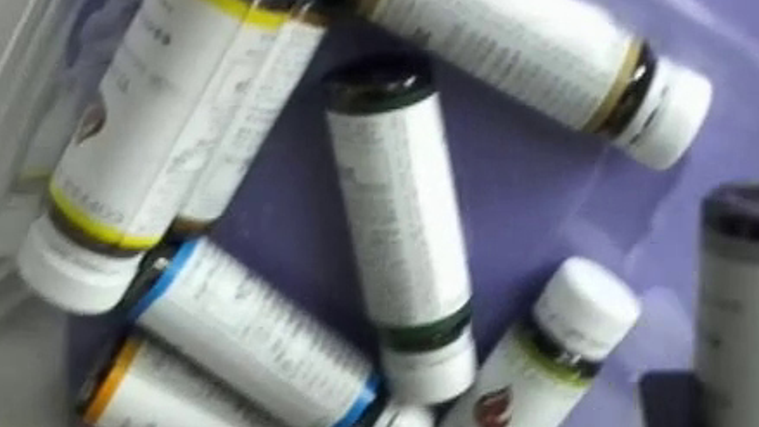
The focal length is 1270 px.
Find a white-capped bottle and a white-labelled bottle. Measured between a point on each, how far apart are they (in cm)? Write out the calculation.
White-capped bottle: pixel (203, 301), depth ≈ 28.1 cm
White-labelled bottle: pixel (158, 405), depth ≈ 29.6 cm
Difference across the image ≈ 2.8 cm
Depth difference = 29.6 - 28.1 = 1.5 cm
Distance = √(difference across the image² + depth difference²) = √(2.8² + 1.5²) = 3.2 cm
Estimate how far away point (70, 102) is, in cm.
26.9
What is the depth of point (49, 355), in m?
0.31
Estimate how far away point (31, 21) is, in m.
0.28
